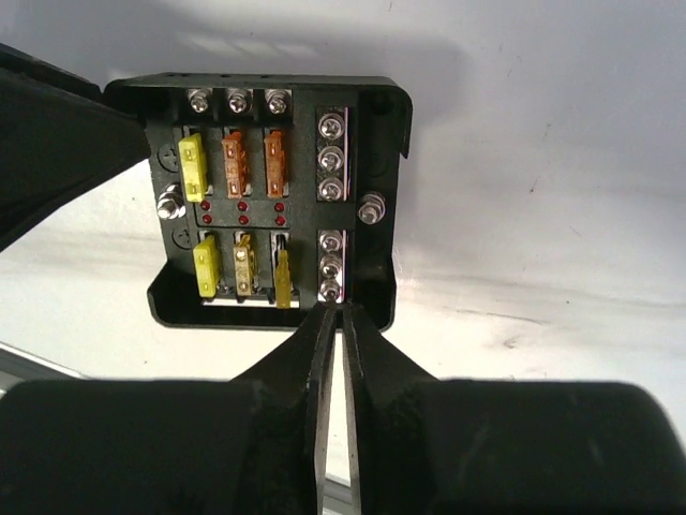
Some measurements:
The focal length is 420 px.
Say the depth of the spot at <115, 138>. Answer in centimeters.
It's roughly 11.4 centimetres from the lens.
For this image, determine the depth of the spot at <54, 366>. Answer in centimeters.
The camera is 20.1 centimetres from the spot at <54, 366>.
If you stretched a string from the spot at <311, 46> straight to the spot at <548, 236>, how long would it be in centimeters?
About 11.5 centimetres apart.
